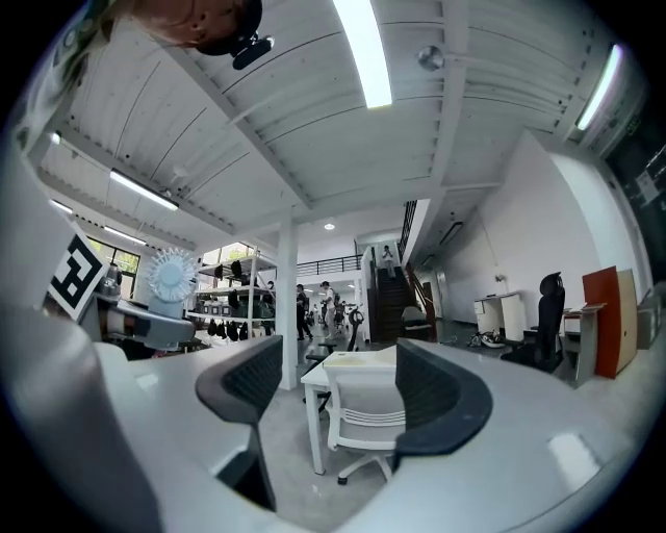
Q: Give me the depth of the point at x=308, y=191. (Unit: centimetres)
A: 231.2 cm, roughly.
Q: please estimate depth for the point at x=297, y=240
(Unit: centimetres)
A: It's 264.3 cm away.
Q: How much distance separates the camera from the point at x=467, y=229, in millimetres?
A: Approximately 3083 mm.
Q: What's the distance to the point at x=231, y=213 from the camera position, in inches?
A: 104.6 in, roughly.
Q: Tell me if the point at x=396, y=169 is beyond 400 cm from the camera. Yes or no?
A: No
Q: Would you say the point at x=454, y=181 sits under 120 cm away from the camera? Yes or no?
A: No
